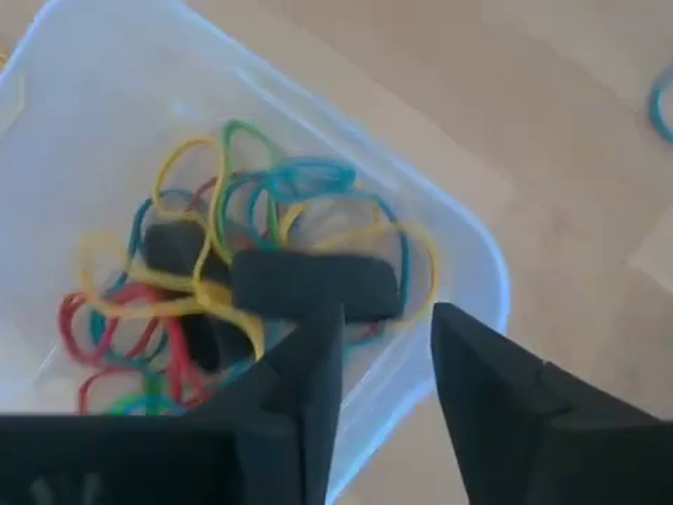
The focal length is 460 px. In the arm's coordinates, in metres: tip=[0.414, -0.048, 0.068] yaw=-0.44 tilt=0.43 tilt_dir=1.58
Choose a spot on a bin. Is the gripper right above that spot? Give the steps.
Bin: at (460, 265)
Spot straight below the gripper: (405, 308)
Error right in the image ≈ 0.019 m
Error up in the image ≈ 0.016 m
Image right, in the arm's axes = (cos(yaw), sin(yaw)) = (cos(-0.44), sin(-0.44)) = (0.905, -0.426)
Image up, in the arm's axes = (-sin(yaw), cos(yaw)) = (0.426, 0.905)
Move = error right × image right + error up × image up = 0.019 × (0.905, -0.426) + 0.016 × (0.426, 0.905) = (0.024, 0.006) m
New position = tip + move = (0.414, -0.048) + (0.024, 0.006) = (0.438, -0.042) m
Length of the move = √(0.024² + 0.006²) = 0.025 m
Lined up (within 0.02 m)? 0.025 ≥ 0.02, so no
